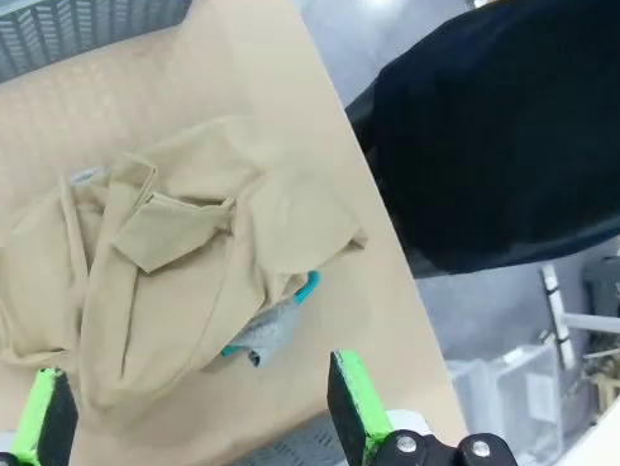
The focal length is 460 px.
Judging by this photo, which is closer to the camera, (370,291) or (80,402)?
(80,402)

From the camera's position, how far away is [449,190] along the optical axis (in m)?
0.549

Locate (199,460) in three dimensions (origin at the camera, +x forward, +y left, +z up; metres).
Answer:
(0.407, 0.108, -0.223)

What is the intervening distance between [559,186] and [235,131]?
317 mm

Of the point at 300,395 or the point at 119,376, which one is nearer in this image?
the point at 119,376

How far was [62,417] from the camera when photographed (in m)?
0.109

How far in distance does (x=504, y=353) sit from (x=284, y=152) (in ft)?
5.193

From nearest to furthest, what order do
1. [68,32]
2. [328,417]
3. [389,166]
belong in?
[68,32], [328,417], [389,166]

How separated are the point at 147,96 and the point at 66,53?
9.8 cm

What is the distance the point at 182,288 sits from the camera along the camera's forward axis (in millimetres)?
347

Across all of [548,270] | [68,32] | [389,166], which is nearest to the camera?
[68,32]

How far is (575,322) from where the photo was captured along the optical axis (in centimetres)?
169.1

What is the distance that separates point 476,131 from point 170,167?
0.323 meters

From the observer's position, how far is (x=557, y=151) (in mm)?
396

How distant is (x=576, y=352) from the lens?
1.865 meters

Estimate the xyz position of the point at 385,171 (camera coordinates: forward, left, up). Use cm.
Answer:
(65.8, -10.9, 8.9)

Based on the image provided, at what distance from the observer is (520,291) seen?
172.8 centimetres

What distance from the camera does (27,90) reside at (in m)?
0.383

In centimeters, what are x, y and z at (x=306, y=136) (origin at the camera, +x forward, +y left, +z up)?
(48.7, 0.3, 10.4)

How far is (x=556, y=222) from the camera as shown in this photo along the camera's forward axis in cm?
43.7

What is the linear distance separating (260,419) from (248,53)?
38.5 centimetres

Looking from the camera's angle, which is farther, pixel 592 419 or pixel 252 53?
pixel 592 419

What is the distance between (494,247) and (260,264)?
0.317 m
